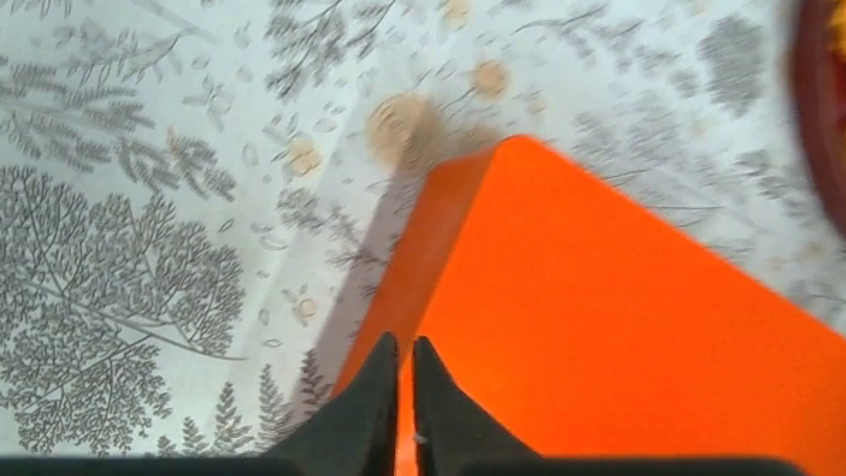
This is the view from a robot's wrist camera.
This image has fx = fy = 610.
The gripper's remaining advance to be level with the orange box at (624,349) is six centimetres.
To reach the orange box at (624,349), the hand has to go right.
